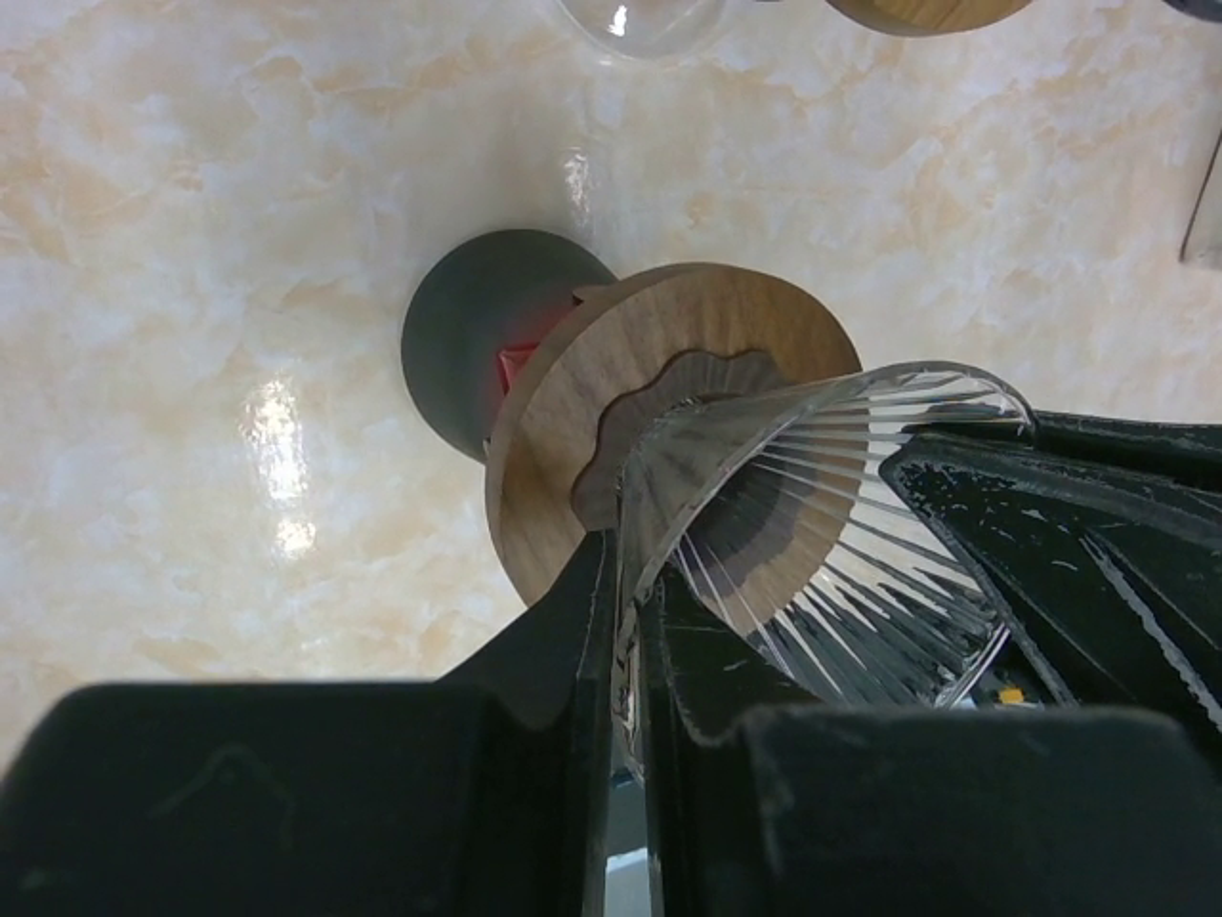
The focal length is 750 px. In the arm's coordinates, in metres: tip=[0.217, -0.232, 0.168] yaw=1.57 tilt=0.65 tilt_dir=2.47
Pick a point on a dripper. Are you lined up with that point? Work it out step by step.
Dripper: at (821, 495)
Where the gripper would land if lowered straight down: (588, 517)
Gap right in the image: about 0.058 m
Gap up in the image: about -0.003 m
Image right, in the arm's axes = (cos(yaw), sin(yaw)) = (cos(1.57), sin(1.57)) = (0.001, 1.000)
Image up, in the arm's axes = (-sin(yaw), cos(yaw)) = (-1.000, 0.001)
Move = gap right * image right + gap up * image up = 0.058 * (0.001, 1.000) + (-0.003) * (-1.000, 0.001) = (0.003, 0.058) m
New position = tip + move = (0.217, -0.232) + (0.003, 0.058) = (0.220, -0.174) m
Distance to move = sqrt(0.003^2 + 0.058^2) = 0.058 m
Lined up (within 0.02 m)? 0.058 >= 0.02, so no
